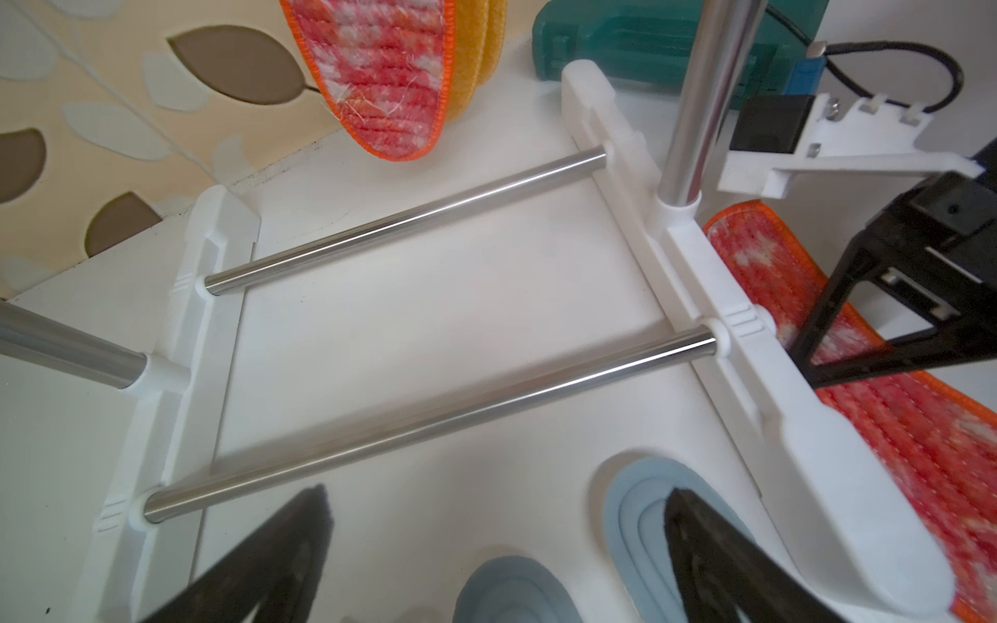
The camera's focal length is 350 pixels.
Q: On which side, left or right, of the fingers is the steel bar at (185,498)? Format: JSON
A: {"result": "left"}
Q: What's the remaining forward stroke to the steel bar at (185,498) in metres? Format: JSON
A: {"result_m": 0.073}
